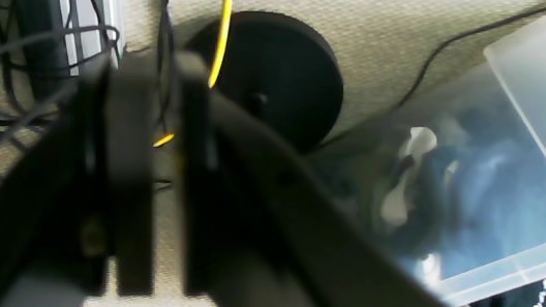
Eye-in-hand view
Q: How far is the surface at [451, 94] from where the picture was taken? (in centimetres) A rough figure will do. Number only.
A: 74
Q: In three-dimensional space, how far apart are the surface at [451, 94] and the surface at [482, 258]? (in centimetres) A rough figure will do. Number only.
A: 25
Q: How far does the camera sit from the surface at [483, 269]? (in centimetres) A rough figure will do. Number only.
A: 53
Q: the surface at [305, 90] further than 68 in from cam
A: No.
